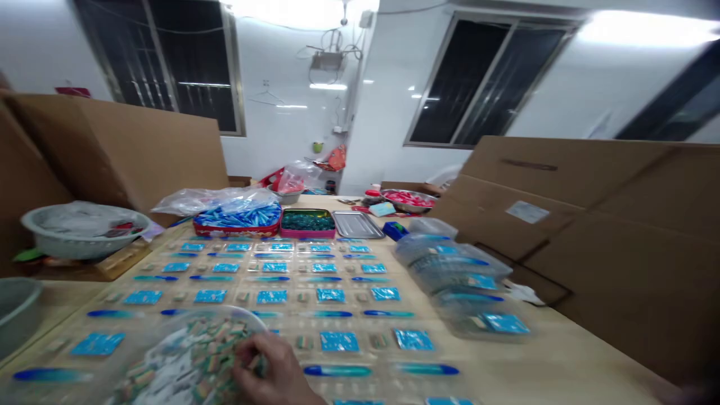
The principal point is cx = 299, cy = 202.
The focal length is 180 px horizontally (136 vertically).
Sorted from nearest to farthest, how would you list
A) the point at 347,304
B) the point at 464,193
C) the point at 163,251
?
1. the point at 347,304
2. the point at 163,251
3. the point at 464,193

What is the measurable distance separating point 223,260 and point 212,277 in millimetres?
80

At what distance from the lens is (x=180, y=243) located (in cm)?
67.9

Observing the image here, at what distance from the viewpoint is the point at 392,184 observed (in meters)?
1.90

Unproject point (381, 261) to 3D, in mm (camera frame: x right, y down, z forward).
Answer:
(292, 281, 628)

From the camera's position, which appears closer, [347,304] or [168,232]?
[347,304]

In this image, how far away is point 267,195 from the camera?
0.95m

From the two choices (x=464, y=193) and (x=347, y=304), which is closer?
(x=347, y=304)

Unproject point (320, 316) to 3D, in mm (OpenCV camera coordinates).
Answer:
(49, 364, 423)

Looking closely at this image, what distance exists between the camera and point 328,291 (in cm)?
48.7

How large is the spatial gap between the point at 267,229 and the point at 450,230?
75.5 cm

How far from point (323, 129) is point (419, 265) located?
192.3 cm

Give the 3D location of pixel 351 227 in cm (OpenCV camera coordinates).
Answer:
(25.5, 16.6, 86.7)

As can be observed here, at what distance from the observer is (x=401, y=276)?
568 millimetres

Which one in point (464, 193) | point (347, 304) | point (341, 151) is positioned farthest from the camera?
point (341, 151)

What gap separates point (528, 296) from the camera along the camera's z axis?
0.53 m

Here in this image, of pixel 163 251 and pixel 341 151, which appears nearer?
pixel 163 251

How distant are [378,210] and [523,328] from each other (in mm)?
705

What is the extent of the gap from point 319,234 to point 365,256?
0.673 ft

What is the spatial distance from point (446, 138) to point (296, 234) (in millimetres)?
2602

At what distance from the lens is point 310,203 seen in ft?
3.69

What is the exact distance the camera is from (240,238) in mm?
724

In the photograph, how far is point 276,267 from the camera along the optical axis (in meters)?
0.56
